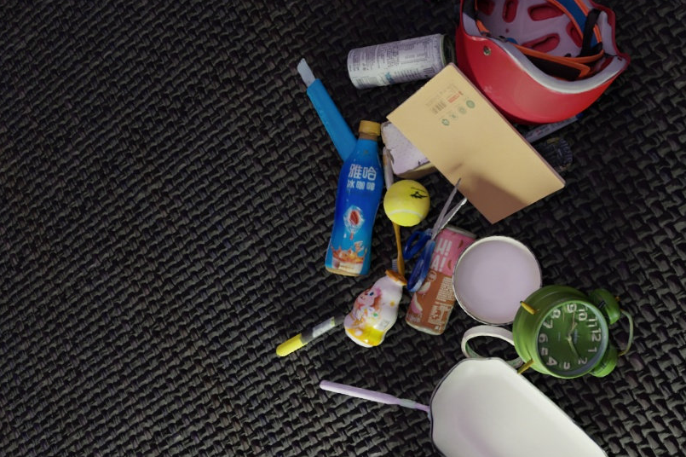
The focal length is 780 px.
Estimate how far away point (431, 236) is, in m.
1.049
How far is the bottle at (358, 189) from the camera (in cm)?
111.3
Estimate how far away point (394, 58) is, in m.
1.076
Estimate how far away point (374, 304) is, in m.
1.069
